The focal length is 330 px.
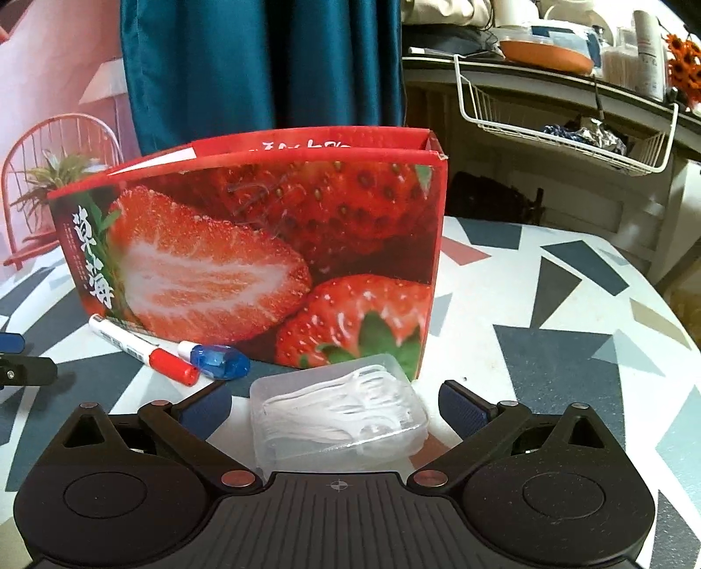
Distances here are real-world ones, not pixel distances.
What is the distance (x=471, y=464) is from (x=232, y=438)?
0.445 ft

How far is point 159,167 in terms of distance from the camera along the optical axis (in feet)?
0.48

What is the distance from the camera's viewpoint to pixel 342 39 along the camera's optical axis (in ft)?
1.12

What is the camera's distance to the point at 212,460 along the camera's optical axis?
0.203ft

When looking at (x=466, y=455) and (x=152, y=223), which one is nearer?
(x=466, y=455)

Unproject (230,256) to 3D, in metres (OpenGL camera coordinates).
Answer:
(-0.056, 0.026, -0.166)

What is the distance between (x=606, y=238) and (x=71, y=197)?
3.828ft

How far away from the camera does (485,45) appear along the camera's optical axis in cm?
48.8

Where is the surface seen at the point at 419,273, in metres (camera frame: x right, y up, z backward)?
(0.038, 0.014, -0.145)

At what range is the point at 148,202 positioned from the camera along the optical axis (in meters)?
0.16

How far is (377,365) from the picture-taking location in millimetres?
169

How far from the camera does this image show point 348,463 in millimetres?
133

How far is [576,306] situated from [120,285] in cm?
38.8

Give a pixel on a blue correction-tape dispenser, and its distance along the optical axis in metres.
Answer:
(217, 360), 0.189 metres

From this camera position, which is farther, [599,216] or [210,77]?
[599,216]

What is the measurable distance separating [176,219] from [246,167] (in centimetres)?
5.5

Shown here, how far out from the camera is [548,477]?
1.93 inches

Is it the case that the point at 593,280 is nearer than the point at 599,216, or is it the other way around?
the point at 593,280
